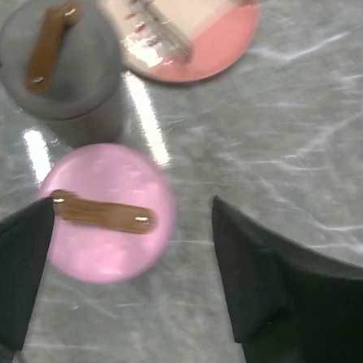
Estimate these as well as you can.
Align with the pink lid at pixel [108, 212]: left or right?
left
What's the approach-axis offset to the pink lid at pixel [108, 212] from the fingertips, in cm?
4.0
